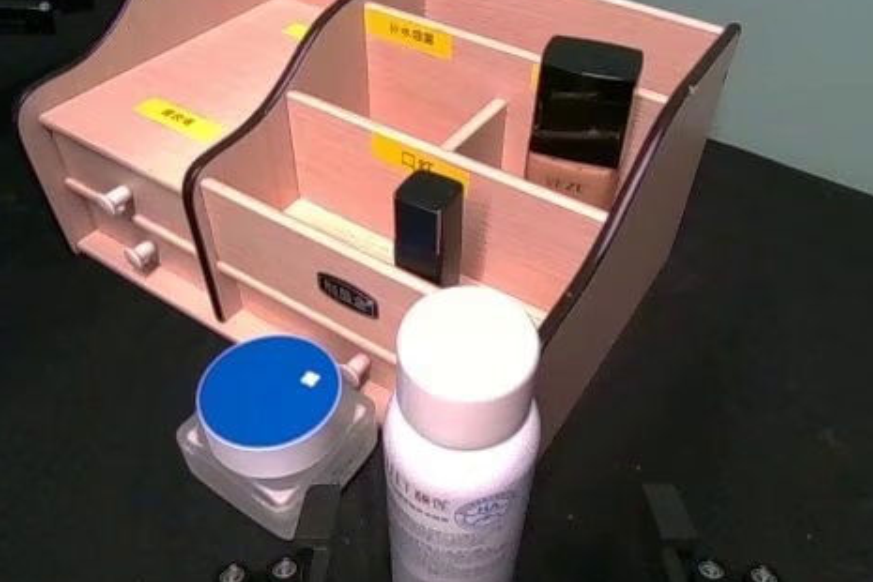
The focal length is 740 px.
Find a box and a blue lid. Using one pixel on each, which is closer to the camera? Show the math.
Box: pixel (260, 151), depth ≈ 33.3 cm
Blue lid: pixel (271, 387), depth ≈ 27.5 cm
Compare the depths: 27.5 < 33.3
Closer to the camera: blue lid
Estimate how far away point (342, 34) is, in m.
0.351
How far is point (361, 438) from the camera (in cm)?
29.7
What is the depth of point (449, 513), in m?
0.195
